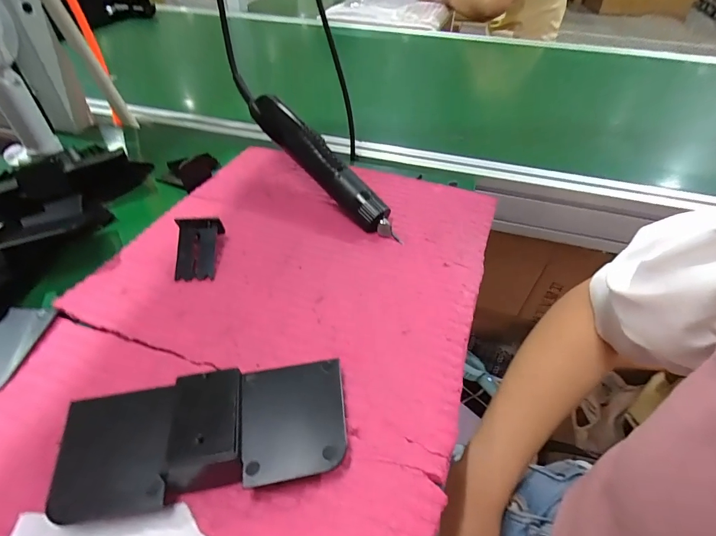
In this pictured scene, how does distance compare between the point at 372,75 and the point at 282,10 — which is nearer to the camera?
the point at 372,75

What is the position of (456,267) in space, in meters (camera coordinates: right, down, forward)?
(0.092, 0.000, 0.362)

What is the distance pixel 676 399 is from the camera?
0.23 metres

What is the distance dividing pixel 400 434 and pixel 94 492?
171 millimetres

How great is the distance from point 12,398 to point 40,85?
44.0cm

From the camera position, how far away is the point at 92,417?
0.766ft

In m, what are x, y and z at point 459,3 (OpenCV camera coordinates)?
(0.266, -0.695, 1.024)

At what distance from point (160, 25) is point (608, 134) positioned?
135.6 centimetres

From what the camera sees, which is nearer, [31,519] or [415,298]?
[31,519]

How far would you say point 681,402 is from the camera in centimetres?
22.3

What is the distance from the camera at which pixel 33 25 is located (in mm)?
464

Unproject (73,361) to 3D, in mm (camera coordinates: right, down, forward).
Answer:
(-204, 67, 279)

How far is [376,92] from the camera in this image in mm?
1129

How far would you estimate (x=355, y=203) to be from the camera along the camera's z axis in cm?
38.6

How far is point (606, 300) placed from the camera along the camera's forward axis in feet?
1.13

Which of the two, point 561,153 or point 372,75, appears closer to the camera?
point 372,75

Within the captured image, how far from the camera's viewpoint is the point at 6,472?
228 mm

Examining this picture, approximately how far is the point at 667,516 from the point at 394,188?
0.35 m

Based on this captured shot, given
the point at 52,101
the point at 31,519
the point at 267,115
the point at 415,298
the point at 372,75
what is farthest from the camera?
the point at 372,75

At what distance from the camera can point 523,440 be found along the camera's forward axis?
36.5 centimetres

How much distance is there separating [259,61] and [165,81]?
0.30 metres

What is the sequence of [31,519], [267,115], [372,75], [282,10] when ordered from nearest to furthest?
[31,519] < [267,115] < [372,75] < [282,10]

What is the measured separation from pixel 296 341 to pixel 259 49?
1178mm
